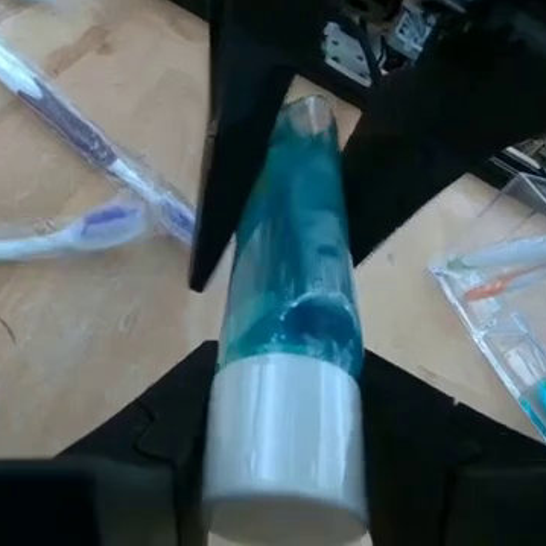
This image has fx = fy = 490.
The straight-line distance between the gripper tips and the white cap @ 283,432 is 4 centimetres.
